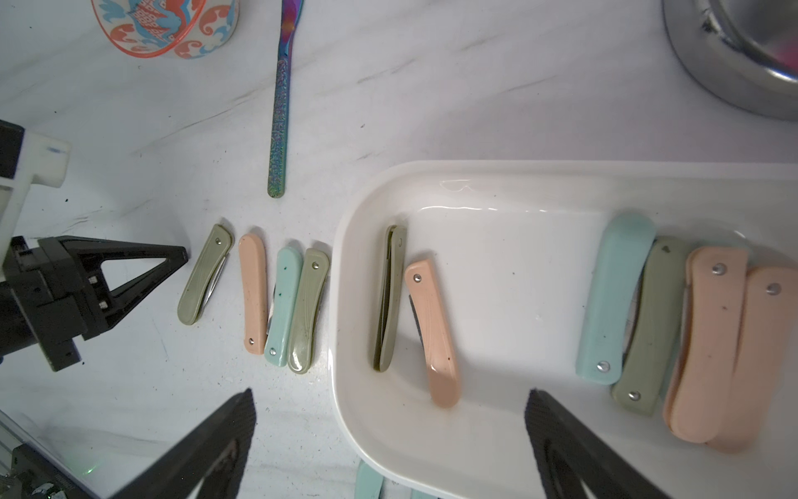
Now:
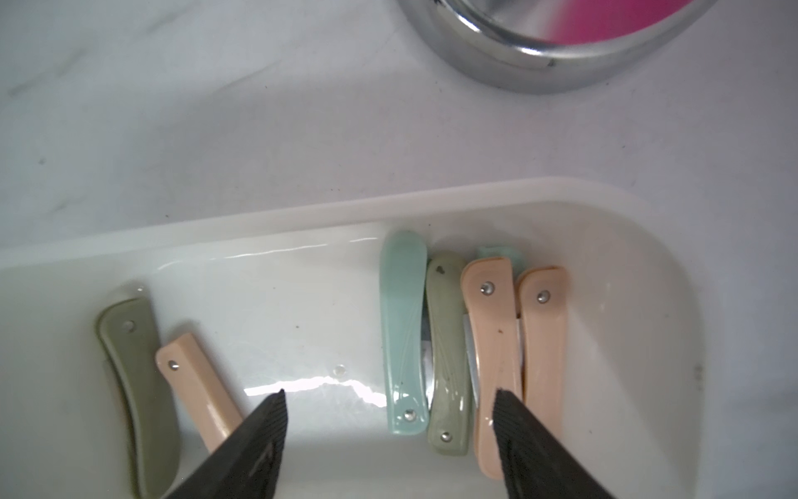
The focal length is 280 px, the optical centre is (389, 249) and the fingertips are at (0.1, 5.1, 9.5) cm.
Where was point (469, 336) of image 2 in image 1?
[687, 308]
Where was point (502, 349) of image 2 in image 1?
[723, 324]
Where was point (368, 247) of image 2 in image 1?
[594, 221]
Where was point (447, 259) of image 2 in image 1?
[674, 242]
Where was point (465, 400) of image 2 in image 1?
[664, 366]
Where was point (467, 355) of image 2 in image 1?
[681, 324]
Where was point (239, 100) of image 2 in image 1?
[514, 100]
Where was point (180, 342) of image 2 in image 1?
[426, 263]
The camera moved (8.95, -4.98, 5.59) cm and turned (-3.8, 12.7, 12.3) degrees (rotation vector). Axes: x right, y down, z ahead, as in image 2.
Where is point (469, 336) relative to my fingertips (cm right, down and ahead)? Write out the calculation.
In image 1: (687, 308)
Lens distortion: small
Without the rotation = (687, 308) rotated by (3.8, -12.7, -12.3) degrees = (580, 233)
Disparity in x = 580 − 469 = 111 px
Pixels from centre = 580 − 389 = 191 px
Depth = (focal length × move right − pixels from centre × move ahead) ÷ disparity = (280 × 8.95 − 191 × 5.59) ÷ 111 = (2506 − 1067.69) ÷ 111 = 1438.31 ÷ 111 = 13.0 cm
Right of the camera ≈ 3.7 cm
Down from the camera ≈ 3.8 cm
From the fingertips = (right, down, depth) − fingertips = (3.7, 3.8, 13.0) − (0.1, 5.1, 9.5) = (3.6, -1.3, 3.5) cm
If I closed now, would that point be between the fingertips? no
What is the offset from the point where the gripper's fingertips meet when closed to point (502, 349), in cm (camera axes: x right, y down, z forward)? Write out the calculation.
In image 1: (723, 324)
Lens distortion: small
Without the rotation = (723, 324) rotated by (3.8, -12.7, -12.3) degrees = (606, 240)
Disparity in y = 240 − 349 = -109 px
Pixels from centre = 240 − 249 = -9 px
Depth = (focal length × move down − pixels from centre × move ahead) ÷ disparity = (280 × (-4.98) − (-9) × 5.59) ÷ (-109) = (-1394.4 − (-50.31)) ÷ (-109) = -1344.09 ÷ (-109) = 12.3 cm
Right of the camera ≈ 5.0 cm
Down from the camera ≈ 4.1 cm
From the fingertips = (right, down, depth) − fingertips = (5.0, 4.1, 12.3) − (0.1, 5.1, 9.5) = (4.9, -1.0, 2.8) cm
If I closed now, would that point be between the fingertips? no
